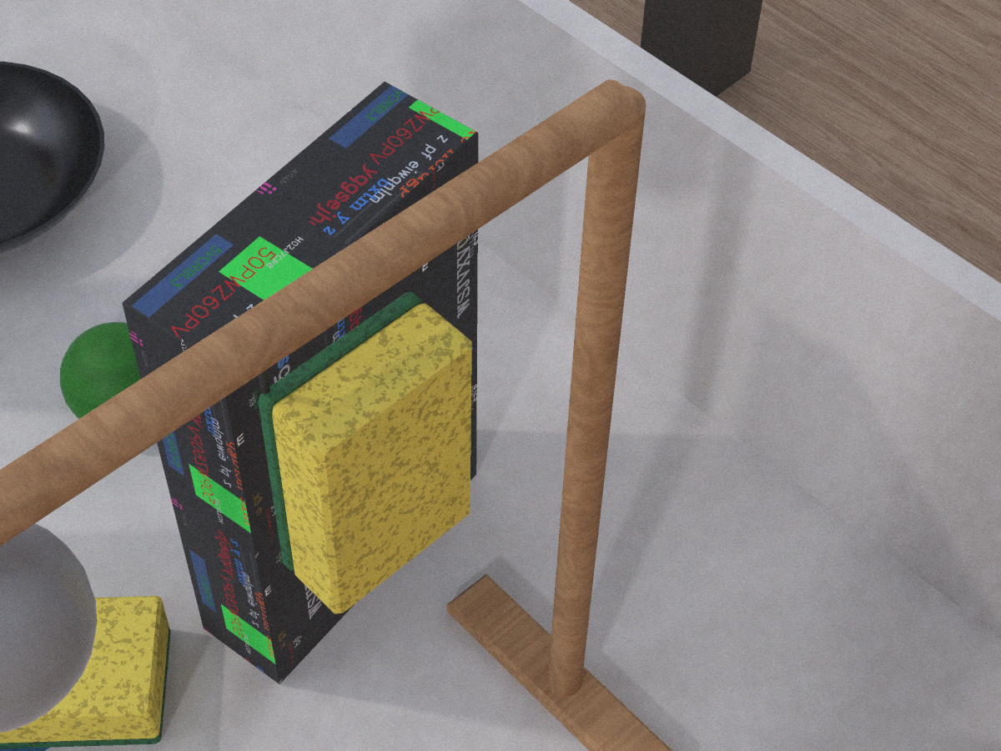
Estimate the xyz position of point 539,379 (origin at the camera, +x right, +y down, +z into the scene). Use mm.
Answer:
(24, 2, 1069)

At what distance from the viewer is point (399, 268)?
0.54 meters

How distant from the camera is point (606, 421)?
28.62 inches

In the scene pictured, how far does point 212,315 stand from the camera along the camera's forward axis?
28.65 inches

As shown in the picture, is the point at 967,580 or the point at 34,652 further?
the point at 967,580

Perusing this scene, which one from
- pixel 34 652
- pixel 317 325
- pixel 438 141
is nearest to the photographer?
pixel 34 652

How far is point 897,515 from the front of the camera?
0.96m

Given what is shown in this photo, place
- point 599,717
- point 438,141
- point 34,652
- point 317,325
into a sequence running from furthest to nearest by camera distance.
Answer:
point 599,717 → point 438,141 → point 317,325 → point 34,652

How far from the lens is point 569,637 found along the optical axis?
2.853 ft

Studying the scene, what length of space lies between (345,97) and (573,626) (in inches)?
18.11

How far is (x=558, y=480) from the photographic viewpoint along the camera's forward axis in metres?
1.02

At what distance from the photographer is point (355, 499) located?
1.852ft

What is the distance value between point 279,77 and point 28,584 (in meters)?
0.78

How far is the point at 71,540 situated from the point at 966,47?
1.60m

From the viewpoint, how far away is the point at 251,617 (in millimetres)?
892

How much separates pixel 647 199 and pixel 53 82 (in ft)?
1.49

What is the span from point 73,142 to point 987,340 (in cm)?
64.4

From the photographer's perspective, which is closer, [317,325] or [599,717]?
[317,325]

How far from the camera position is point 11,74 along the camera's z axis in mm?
1181

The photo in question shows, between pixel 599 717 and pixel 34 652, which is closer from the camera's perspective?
pixel 34 652

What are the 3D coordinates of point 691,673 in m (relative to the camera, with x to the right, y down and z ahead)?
(0.106, 0.166, 0.944)

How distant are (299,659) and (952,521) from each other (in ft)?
1.20

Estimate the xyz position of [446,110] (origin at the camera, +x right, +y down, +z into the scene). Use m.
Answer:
(-0.034, -0.167, 1.074)
